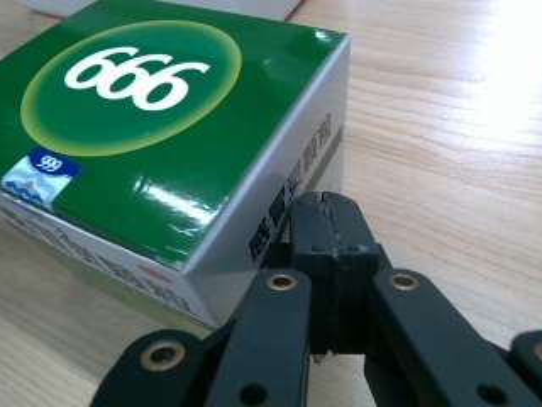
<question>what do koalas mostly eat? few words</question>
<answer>eucalyptus leaves</answer>
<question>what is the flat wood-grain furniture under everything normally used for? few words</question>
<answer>working at or putting things on</answer>
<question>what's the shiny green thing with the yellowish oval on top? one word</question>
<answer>box</answer>
<question>How far does the point at (244,280) lie from the point of view of this shot? (in cm) Tell me briefly.</question>
<answer>The depth of the point at (244,280) is 7.8 centimetres.</answer>
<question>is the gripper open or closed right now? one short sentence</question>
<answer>The gripper is closed, with its fingertips together.</answer>
<question>what depth is the box at pixel (143,102) at
(in cm) Use a full sentence.</question>
<answer>Relative to the camera, the box at pixel (143,102) sits at a depth of 8.8 centimetres.</answer>
